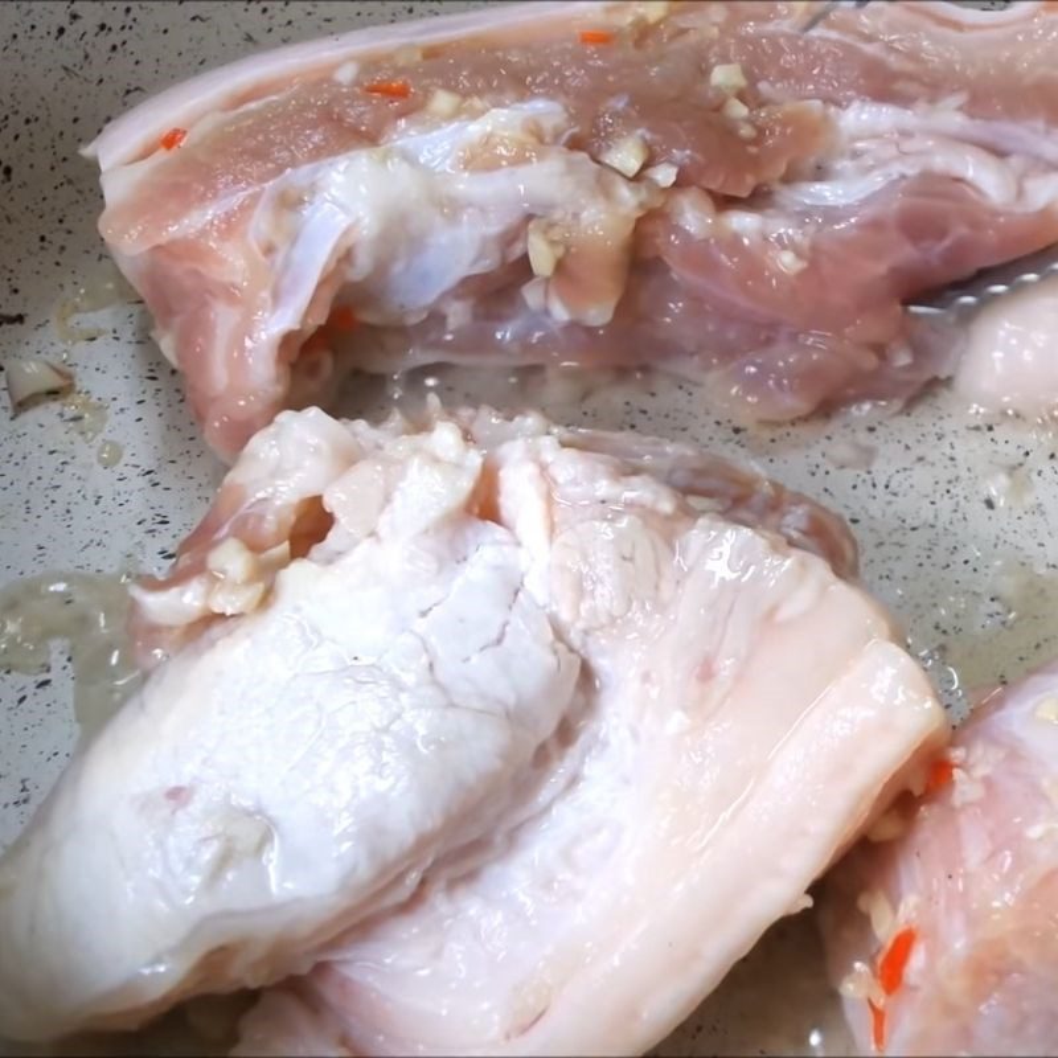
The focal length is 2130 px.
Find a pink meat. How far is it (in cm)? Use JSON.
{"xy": [302, 521], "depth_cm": 25.7}
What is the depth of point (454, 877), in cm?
24.2
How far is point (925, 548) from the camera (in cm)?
29.2
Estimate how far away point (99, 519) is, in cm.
29.1
